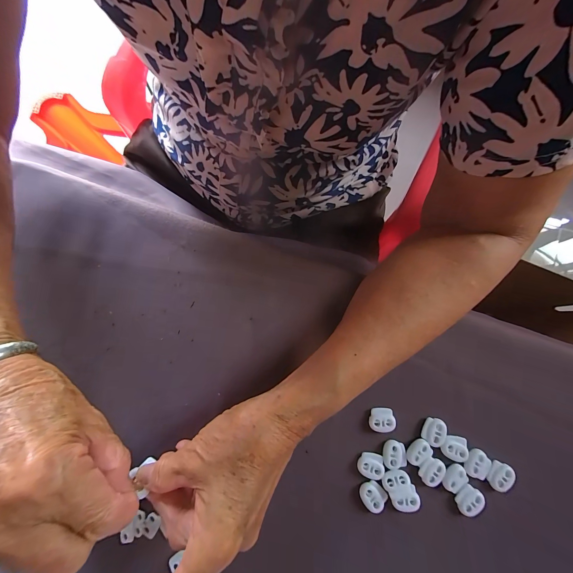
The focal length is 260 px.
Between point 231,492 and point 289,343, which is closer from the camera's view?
point 231,492

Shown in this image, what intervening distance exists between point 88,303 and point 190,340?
109 mm

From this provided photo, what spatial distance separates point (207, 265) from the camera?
10.24 inches

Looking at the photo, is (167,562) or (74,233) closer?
(167,562)

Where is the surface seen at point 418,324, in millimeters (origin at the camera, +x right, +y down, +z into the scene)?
(97, 28, 193)

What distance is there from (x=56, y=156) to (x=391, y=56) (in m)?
0.40

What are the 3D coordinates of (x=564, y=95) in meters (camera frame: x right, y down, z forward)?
(0.143, -0.098, 0.136)

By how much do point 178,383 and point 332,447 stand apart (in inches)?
5.78

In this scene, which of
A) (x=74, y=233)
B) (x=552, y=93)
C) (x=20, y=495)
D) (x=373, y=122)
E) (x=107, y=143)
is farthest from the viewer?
(x=107, y=143)

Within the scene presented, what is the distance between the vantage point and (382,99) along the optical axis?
0.18 meters

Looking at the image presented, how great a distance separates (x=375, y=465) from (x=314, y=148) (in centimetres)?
27.6

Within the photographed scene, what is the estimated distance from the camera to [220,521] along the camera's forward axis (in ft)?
0.49

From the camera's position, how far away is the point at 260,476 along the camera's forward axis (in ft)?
0.53

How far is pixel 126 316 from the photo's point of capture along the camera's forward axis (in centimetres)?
25.1

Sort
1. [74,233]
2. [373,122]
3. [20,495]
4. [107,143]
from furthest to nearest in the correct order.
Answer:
[107,143], [74,233], [373,122], [20,495]

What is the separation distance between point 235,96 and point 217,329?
193 millimetres

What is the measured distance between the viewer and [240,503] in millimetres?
153

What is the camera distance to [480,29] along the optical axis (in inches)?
5.59

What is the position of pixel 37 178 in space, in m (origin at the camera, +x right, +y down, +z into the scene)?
(-0.260, -0.113, 0.276)

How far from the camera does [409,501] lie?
0.707 feet

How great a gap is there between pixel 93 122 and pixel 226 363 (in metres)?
0.77

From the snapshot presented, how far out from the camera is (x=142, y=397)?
233mm

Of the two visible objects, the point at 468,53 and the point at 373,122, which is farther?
the point at 373,122
